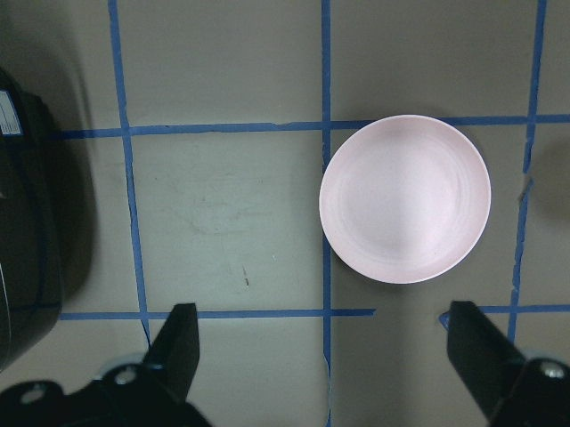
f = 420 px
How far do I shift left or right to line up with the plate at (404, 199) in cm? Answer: 11.6 centimeters right
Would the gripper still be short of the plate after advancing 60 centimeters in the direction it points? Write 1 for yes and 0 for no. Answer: 0
